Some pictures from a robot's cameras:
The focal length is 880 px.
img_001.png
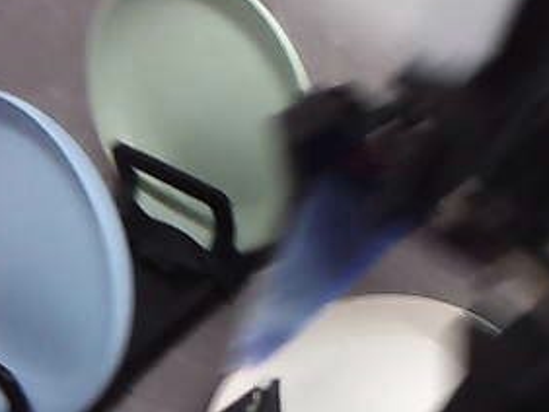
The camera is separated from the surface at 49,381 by 54.1 cm.
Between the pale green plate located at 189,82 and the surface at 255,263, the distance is 13.3 cm.
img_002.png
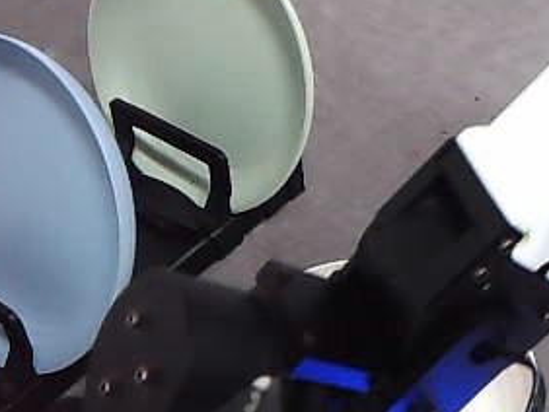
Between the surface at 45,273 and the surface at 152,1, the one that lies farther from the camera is the surface at 152,1.
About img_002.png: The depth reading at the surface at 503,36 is 80.0 cm.
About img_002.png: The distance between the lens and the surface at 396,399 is 29.5 cm.
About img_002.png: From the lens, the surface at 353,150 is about 70.7 cm away.
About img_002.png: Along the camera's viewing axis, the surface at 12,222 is 57.4 cm out.
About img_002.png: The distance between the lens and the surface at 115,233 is 50.9 cm.
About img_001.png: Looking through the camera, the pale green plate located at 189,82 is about 62.9 cm away.
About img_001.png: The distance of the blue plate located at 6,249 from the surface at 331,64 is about 35.4 cm.
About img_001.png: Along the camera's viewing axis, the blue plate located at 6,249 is 55.8 cm out.
